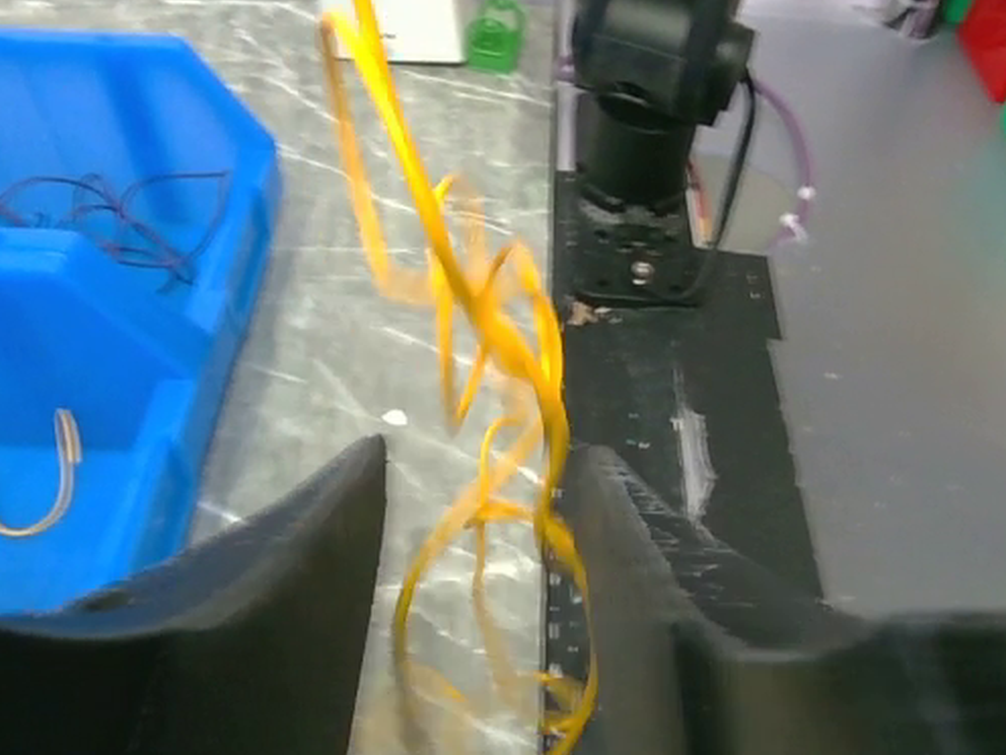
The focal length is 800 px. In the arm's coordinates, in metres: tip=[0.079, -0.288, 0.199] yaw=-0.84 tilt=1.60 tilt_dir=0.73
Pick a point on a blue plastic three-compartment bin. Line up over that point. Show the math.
Blue plastic three-compartment bin: at (27, 301)
Going straight down, the gripper lands at: (475, 752)
Offset right in the image ~ -0.169 m
Offset up in the image ~ 0.119 m
Image right, in the arm's axes = (cos(yaw), sin(yaw)) = (cos(-0.84), sin(-0.84)) = (0.667, -0.745)
Image up, in the arm's axes = (-sin(yaw), cos(yaw)) = (0.745, 0.667)
Move = offset right * image right + offset up * image up = -0.169 * (0.667, -0.745) + 0.119 * (0.745, 0.667) = (-0.024, 0.205) m
Target = tip + move = (0.079, -0.288) + (-0.024, 0.205) = (0.055, -0.083) m
Length of the move = sqrt((-0.024)**2 + 0.205**2) = 0.206 m
Already lined up (within 0.02 m)? 0.206 >= 0.02, so no
